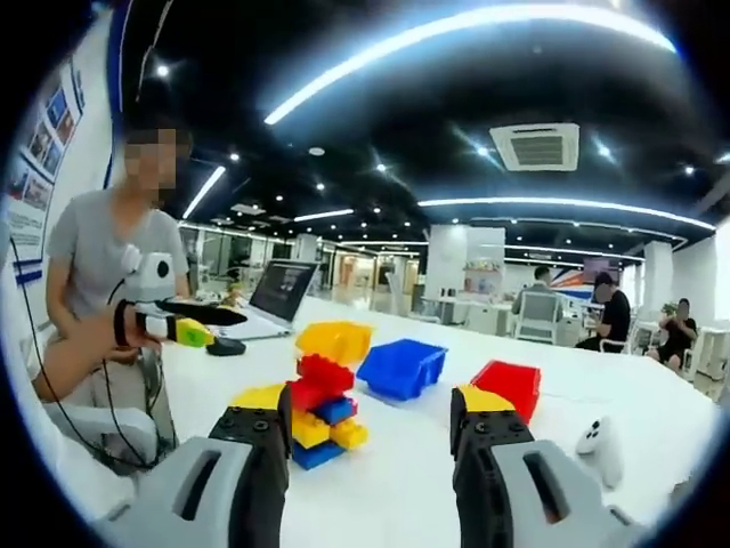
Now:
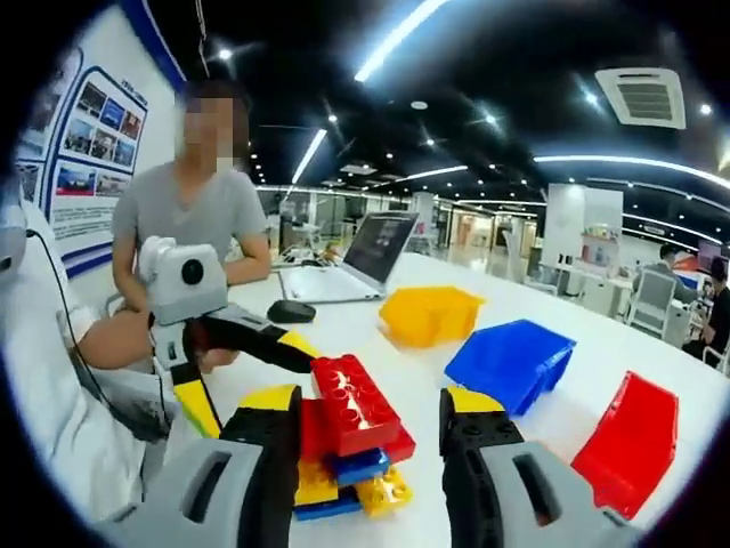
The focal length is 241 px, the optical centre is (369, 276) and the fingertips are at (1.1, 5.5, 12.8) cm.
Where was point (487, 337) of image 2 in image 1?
[381, 352]
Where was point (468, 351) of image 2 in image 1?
[370, 360]
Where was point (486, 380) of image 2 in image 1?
[386, 379]
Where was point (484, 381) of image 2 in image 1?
[385, 380]
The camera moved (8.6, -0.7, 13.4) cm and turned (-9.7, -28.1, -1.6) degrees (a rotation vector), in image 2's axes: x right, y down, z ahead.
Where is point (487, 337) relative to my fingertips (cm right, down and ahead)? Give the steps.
Same point in image 1: (381, 352)
Lens distortion: too large to triangulate
Depth ≈ 29.5 cm
Right of the camera ≈ 16.1 cm
Down from the camera ≈ 8.3 cm
From the fingertips = (right, down, depth) − fingertips = (16.1, 8.3, 29.5) − (1.1, 5.5, 12.8) = (15.0, 2.8, 16.7) cm
Between the fingers? no
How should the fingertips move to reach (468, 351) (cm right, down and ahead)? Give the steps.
Same point in image 1: (370, 360)
Lens distortion: too large to triangulate
Depth ≈ 28.4 cm
Right of the camera ≈ 12.7 cm
Down from the camera ≈ 9.7 cm
From the fingertips = (right, down, depth) − fingertips = (12.7, 9.7, 28.4) − (1.1, 5.5, 12.8) = (11.6, 4.2, 15.6) cm
Between the fingers? no
